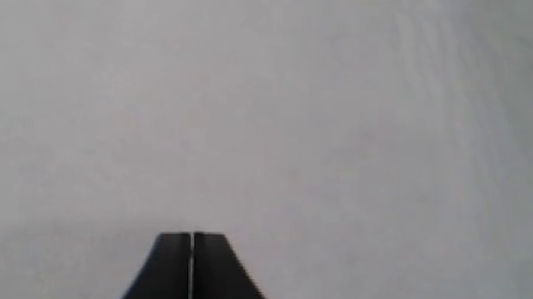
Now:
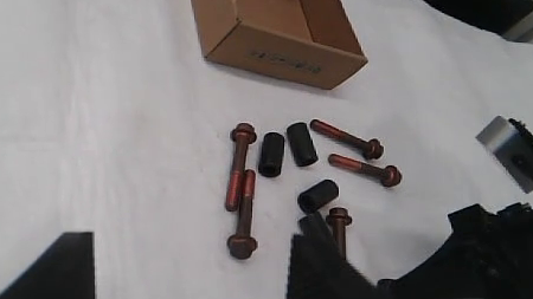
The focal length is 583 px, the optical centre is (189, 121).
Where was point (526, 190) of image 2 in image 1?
out of view
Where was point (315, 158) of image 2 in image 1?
out of view
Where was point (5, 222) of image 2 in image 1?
[344, 67]
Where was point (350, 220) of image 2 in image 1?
out of view
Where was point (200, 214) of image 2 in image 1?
out of view
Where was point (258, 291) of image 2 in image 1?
out of view
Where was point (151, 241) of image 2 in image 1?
[525, 113]
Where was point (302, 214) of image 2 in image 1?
out of view
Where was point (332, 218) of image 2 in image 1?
out of view
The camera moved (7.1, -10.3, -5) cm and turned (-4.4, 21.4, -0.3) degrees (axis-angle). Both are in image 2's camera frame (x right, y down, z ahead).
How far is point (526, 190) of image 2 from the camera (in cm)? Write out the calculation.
In image 1: out of view, so can't triangulate
Depth ≈ 35.7 cm
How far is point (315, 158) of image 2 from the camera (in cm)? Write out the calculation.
In image 1: out of view, so can't triangulate
Depth ≈ 47.5 cm
